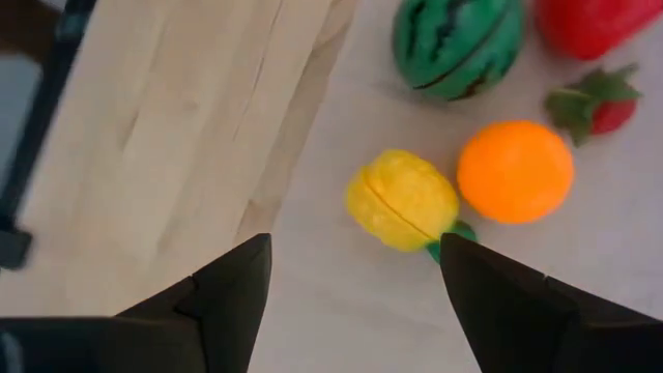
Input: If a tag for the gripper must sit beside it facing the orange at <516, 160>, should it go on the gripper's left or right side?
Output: right
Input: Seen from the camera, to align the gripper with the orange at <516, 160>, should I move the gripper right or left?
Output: right
